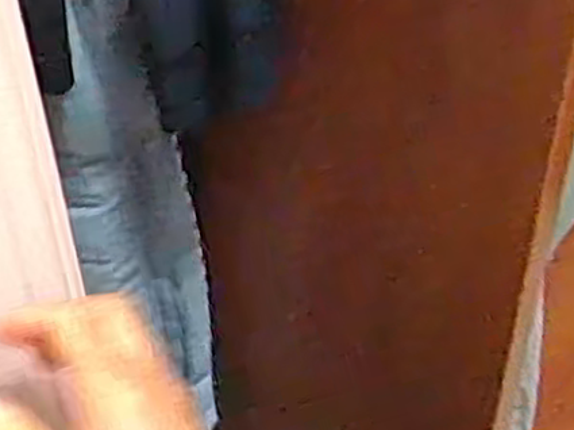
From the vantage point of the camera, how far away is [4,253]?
41.9 cm

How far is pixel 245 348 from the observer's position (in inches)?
29.58

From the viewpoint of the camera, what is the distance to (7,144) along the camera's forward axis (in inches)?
15.61

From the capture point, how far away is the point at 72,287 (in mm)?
477

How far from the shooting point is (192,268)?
631mm

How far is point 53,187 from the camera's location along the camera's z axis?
0.441m

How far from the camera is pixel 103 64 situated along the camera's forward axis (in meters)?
0.488

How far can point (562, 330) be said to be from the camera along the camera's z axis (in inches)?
48.70

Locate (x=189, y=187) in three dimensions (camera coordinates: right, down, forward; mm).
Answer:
(-59, -17, 596)

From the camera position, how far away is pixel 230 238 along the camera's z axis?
2.385 ft
